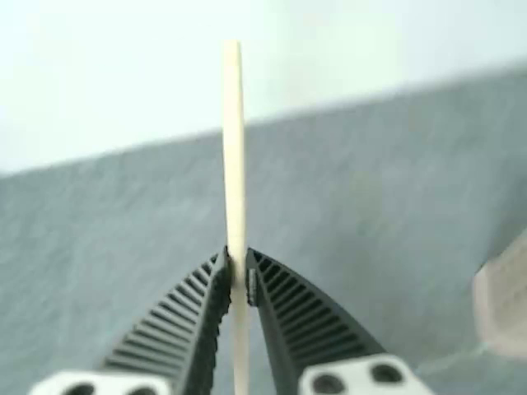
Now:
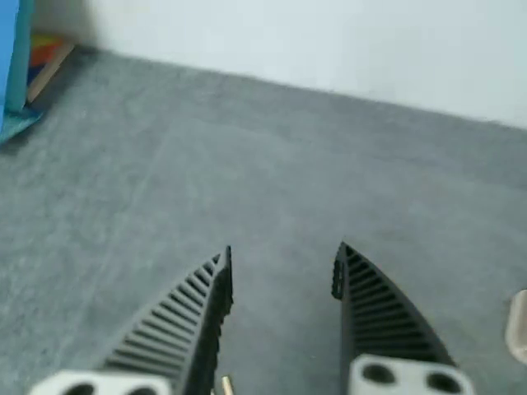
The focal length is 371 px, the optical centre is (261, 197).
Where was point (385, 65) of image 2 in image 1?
[276, 84]
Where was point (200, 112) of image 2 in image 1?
[109, 205]
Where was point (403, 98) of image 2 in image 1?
[308, 106]
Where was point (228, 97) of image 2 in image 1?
[133, 176]
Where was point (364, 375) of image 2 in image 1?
on the gripper
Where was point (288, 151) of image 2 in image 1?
[212, 210]
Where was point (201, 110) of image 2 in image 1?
[109, 203]
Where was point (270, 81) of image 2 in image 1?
[172, 141]
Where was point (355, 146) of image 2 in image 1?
[278, 177]
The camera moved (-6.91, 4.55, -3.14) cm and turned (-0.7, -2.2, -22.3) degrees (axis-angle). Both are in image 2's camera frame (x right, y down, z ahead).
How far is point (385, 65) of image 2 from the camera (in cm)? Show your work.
Same point in image 1: (276, 84)
Lens distortion: small
Corrected for the turn = (276, 84) rotated by (0.7, 2.2, 22.3) degrees = (333, 96)
Parallax in x = 333 - 385 = -52 px
Pixels from centre = 333 - 261 = 72 px
Depth = (focal length × move right - pixels from centre × move ahead) / parallax = (371 × (-6.91) - 72 × (-3.14)) / (-52) = (-2563.61 - (-226.08)) / (-52) = -2337.53 / (-52) = 45.0 cm
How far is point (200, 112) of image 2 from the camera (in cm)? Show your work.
Same point in image 1: (109, 205)
Lens distortion: small
Corrected for the turn = (109, 205) rotated by (0.7, 2.2, 22.3) degrees = (134, 146)
Parallax in x = 134 - 200 = -66 px
Pixels from centre = 134 - 261 = -127 px
Depth = (focal length × move right - pixels from centre × move ahead) / parallax = (371 × (-6.91) - (-127) × (-3.14)) / (-66) = (-2563.61 - 398.78) / (-66) = -2962.39 / (-66) = 44.9 cm
